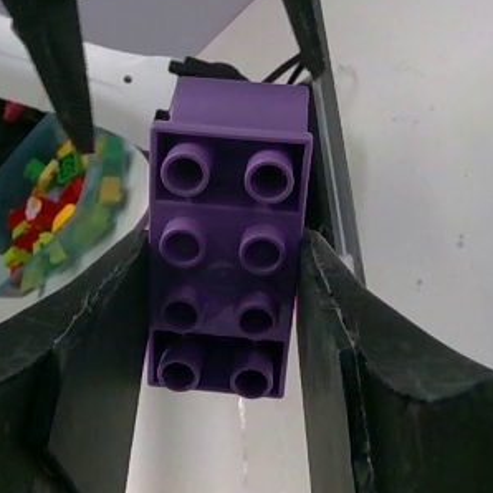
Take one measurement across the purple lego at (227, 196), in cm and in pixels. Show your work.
Real size: about 7.1 cm
Opposite edges: (211, 389), (237, 81)
Apparent size = sqrt((237 - 211)^2 + (389 - 81)^2) = 309 px
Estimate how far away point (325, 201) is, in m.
0.551
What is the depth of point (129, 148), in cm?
90.1
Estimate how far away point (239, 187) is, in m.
0.133
